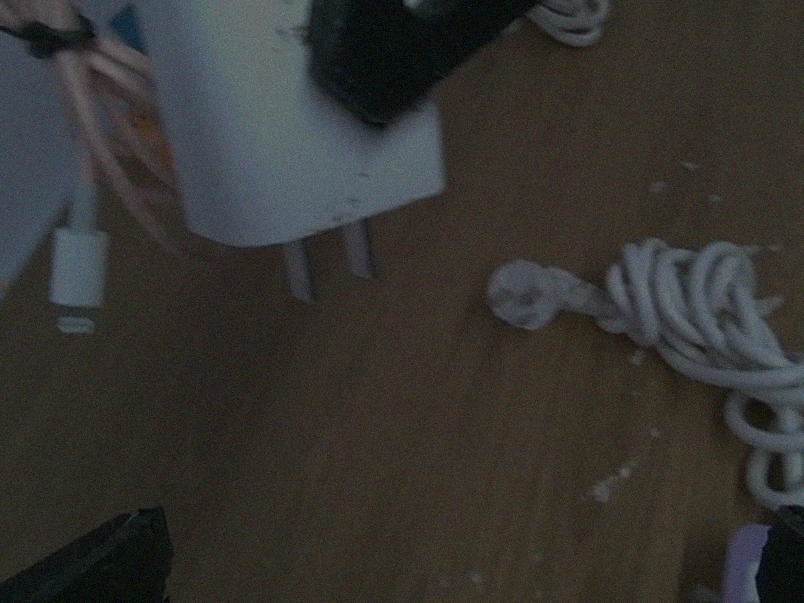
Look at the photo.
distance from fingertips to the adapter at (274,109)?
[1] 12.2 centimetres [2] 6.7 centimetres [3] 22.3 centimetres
2

